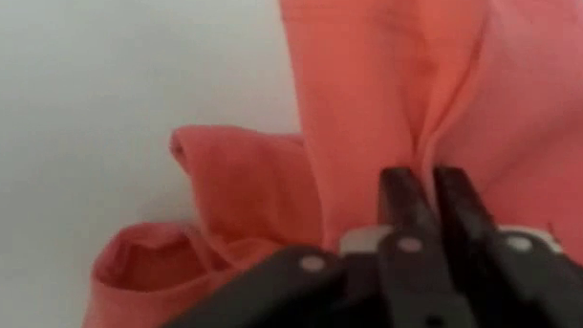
Operator: How far apart are the surface at (118,317) and the surface at (434,26) in real space, point to point, in centimetres?
Robot: The distance is about 16.6 cm.
Operator: What's the depth to the surface at (235,280), in centimetres?
Robot: About 11.8 cm from the camera.
Operator: In this image, is the surface at (434,26) over 33 cm away from the camera? (Y/N)
Robot: N.
Operator: Checking: how far is the surface at (369,44) from my camera right now, in centimetres?
Robot: 16.8 cm from the camera.
Operator: Measure how far the surface at (336,15) and the surface at (369,44) are from each other. I need it in centimetres.
Robot: Straight line: 1.1 cm.
Operator: How far is the surface at (167,92) away from the surface at (235,280), in centimetres?
Robot: Around 17.0 cm, point to point.
Operator: Find the distance between the surface at (167,92) and the camera. I need it in centimetres.
Robot: About 27.6 cm from the camera.
